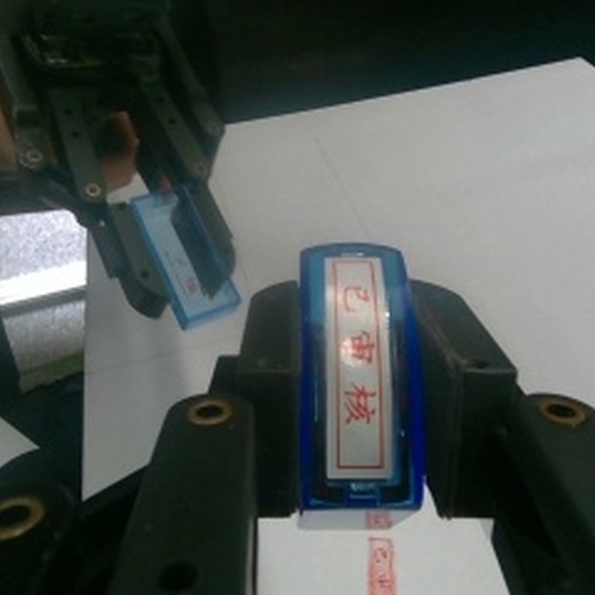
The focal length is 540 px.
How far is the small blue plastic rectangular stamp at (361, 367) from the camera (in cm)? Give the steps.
Actual span ~ 4.6 cm
Edges: (360, 243), (363, 506)
Apparent span = sqrt((363 - 360)**2 + (506 - 243)**2) = 263 px
Depth = focal length * actual span / apparent span = 540 * 4.6 / 263 = 9.4 cm
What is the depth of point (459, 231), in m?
0.38
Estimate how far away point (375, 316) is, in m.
0.09
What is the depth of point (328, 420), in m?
0.09
